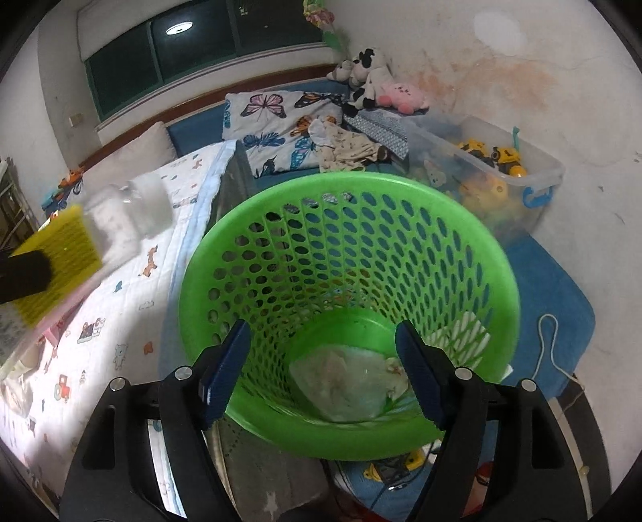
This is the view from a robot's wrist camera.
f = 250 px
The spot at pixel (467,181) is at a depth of 19.2 inches.
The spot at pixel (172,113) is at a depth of 44.8 inches.
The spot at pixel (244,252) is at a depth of 9.8 inches.
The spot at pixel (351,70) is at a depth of 39.1 inches.
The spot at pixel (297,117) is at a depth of 40.1 inches.
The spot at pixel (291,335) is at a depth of 14.6 inches.
